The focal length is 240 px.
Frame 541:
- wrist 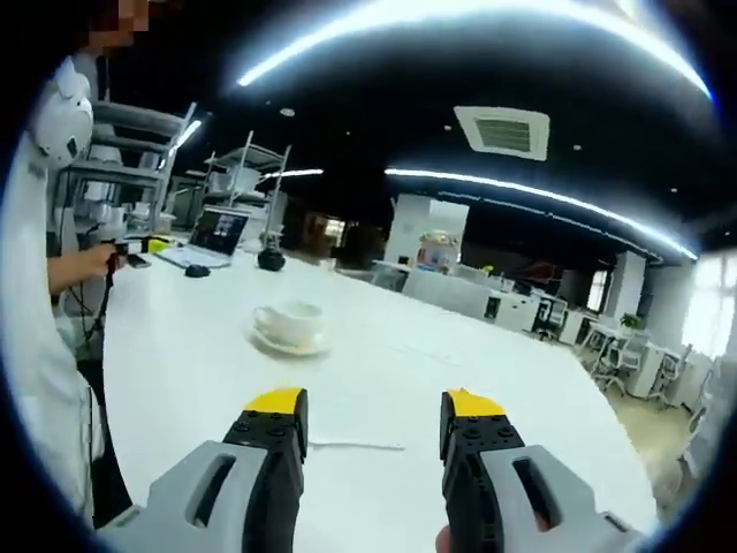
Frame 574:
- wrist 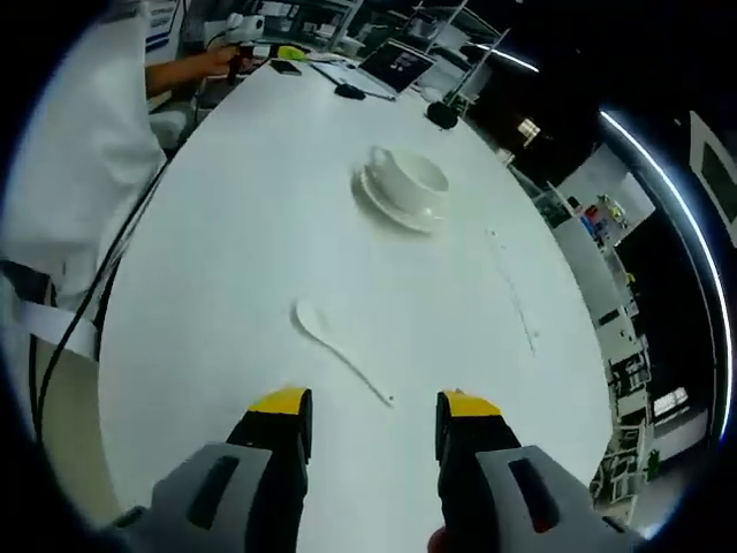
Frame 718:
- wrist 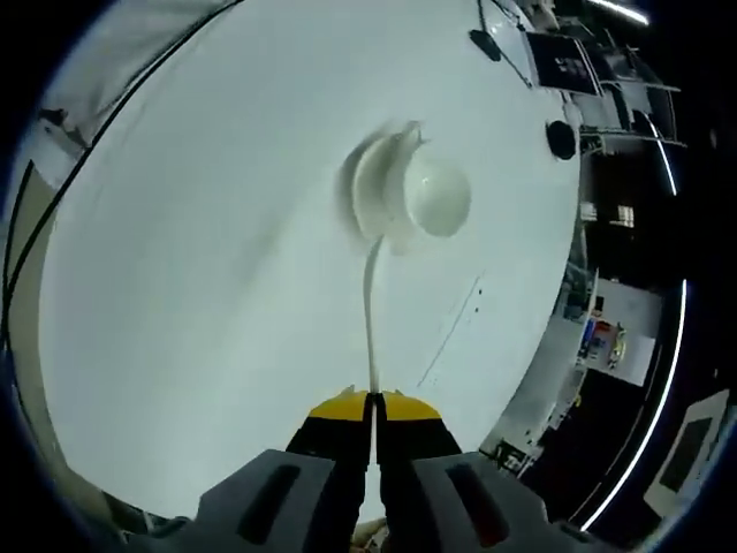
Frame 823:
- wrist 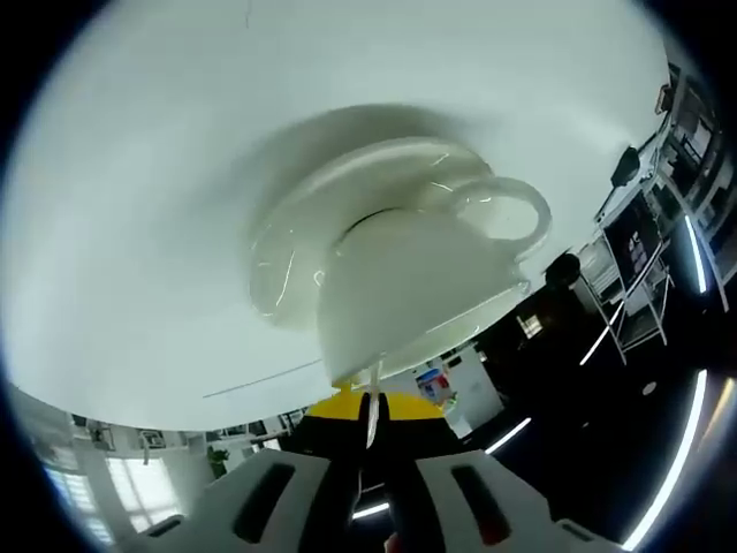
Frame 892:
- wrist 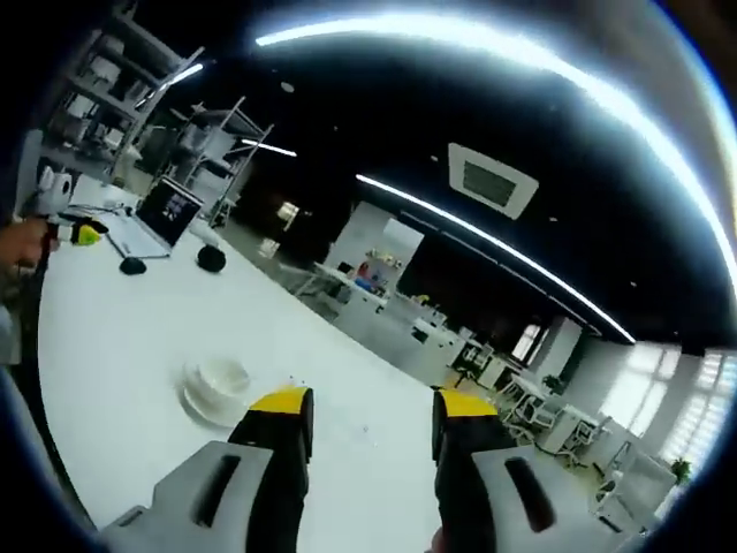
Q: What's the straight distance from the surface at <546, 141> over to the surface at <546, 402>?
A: 319.6 centimeters
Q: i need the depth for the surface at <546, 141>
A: 132.3 centimeters
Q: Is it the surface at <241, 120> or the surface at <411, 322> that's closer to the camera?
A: the surface at <241, 120>
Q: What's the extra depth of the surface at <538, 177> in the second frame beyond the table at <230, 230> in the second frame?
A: 403.9 centimeters
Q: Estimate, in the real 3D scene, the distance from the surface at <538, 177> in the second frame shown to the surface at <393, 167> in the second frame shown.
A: 585.3 centimeters
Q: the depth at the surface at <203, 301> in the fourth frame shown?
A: 12.0 centimeters
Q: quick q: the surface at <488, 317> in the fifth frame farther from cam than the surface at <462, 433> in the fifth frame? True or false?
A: true
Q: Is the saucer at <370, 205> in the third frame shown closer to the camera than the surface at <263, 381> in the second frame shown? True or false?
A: false
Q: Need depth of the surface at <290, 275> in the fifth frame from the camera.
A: 342.6 centimeters
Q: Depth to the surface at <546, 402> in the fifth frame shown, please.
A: 241.1 centimeters
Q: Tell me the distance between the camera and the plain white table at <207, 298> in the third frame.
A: 19.1 centimeters
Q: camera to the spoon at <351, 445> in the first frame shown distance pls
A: 22.0 centimeters
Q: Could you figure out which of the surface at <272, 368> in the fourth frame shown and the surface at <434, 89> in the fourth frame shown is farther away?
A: the surface at <272, 368> in the fourth frame shown
